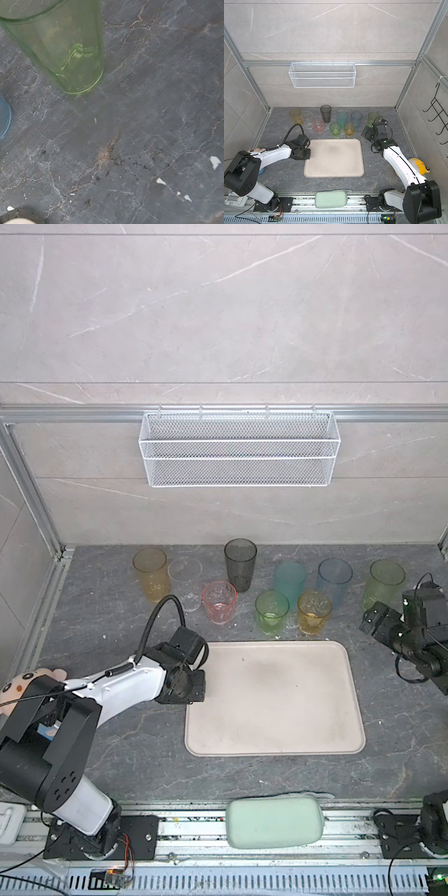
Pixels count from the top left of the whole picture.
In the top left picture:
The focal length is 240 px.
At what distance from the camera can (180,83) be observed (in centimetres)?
27.3

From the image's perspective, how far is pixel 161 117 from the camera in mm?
264

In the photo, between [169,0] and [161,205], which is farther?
[169,0]

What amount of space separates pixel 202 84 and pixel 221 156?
0.067 m

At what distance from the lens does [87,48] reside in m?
0.210

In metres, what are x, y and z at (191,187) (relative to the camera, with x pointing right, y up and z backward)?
(0.067, -0.065, -0.239)

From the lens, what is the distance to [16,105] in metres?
0.291

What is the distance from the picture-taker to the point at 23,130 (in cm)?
27.8

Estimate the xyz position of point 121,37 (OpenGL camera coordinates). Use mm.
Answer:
(6, 79, -300)

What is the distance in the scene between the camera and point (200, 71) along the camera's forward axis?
0.902 feet

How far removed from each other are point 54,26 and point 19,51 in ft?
0.588

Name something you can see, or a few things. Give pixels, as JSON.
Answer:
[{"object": "glasses", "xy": [45, 14]}]

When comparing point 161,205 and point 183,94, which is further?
point 183,94

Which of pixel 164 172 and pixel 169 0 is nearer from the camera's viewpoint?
pixel 164 172

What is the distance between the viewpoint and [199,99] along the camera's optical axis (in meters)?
0.266

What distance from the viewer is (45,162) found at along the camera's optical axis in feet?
0.854

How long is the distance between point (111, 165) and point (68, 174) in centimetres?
4.7

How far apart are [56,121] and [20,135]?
49 mm
